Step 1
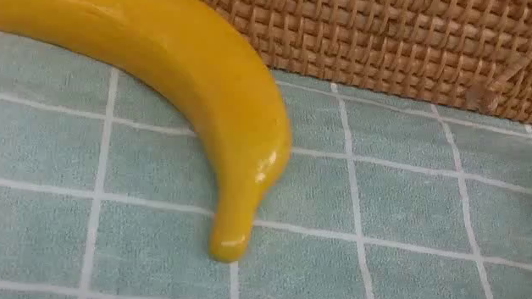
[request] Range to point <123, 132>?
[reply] 29.8 centimeters
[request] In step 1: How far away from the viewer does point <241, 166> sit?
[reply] 27.1 centimeters
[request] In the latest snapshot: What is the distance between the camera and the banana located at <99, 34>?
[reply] 30.7 centimeters
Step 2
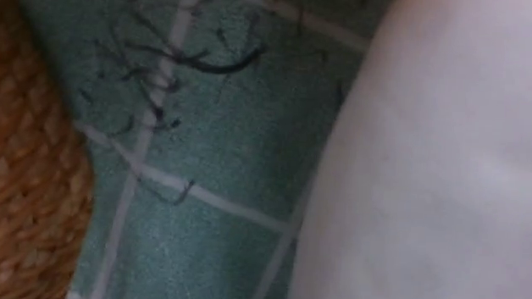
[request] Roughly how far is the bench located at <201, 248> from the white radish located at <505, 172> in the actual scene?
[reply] 9.5 centimeters
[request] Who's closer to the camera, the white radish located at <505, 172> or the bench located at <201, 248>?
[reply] the white radish
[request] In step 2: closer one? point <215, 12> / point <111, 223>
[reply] point <215, 12>
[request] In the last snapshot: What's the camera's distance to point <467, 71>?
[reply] 11.4 centimeters
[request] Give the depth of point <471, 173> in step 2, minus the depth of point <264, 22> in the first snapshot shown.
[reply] -20.8 centimeters
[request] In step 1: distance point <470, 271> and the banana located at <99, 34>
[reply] 17.4 centimeters
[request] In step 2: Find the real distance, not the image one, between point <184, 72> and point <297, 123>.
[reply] 2.9 centimeters
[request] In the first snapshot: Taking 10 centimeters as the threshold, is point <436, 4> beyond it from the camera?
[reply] yes
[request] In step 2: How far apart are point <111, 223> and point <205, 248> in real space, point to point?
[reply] 2.6 centimeters
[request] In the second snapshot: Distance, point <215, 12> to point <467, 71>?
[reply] 7.0 centimeters
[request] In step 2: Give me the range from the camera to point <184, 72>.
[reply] 17.7 centimeters
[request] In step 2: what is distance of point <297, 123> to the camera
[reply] 17.5 centimeters
